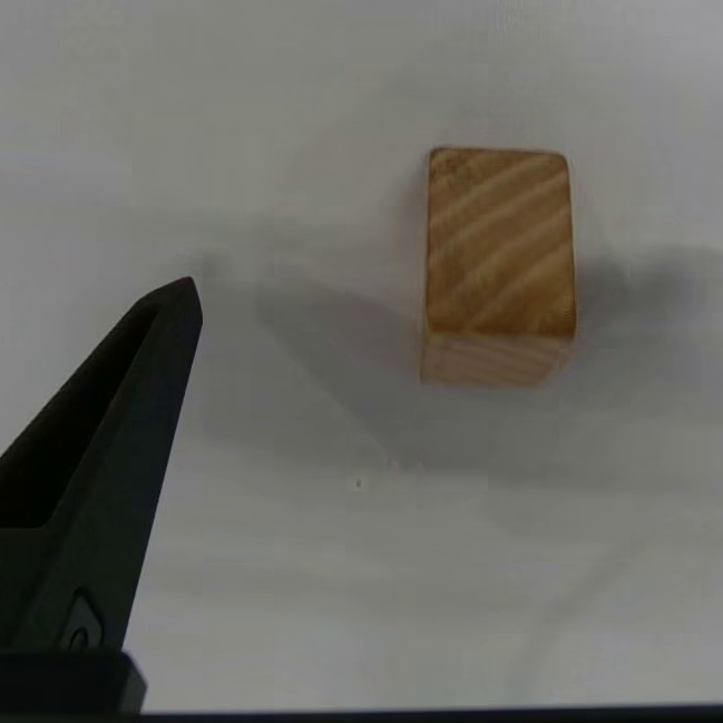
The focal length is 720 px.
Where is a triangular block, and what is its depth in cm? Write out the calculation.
Location: (498, 263)
Edge pixels: (424, 264), (575, 270)
Apparent size = sqrt((575 - 424)**2 + (270 - 264)**2) = 151 px
Actual size ~ 2.5 cm
Depth = focal length * actual size / apparent size = 720 * 2.5 / 151 = 11.9 cm
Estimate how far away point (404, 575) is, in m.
0.177
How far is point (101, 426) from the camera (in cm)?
8.7
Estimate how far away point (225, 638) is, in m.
0.186
